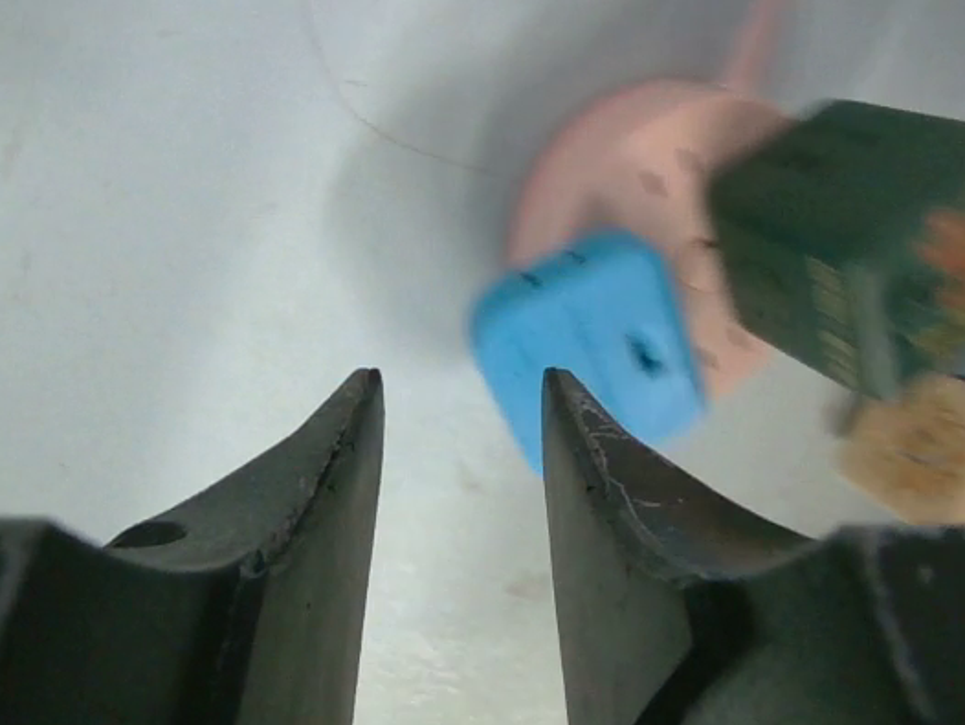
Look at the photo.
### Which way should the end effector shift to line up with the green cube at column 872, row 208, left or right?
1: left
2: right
2

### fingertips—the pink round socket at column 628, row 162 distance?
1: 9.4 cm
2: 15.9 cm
1

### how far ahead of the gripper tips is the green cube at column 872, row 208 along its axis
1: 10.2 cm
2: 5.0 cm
2

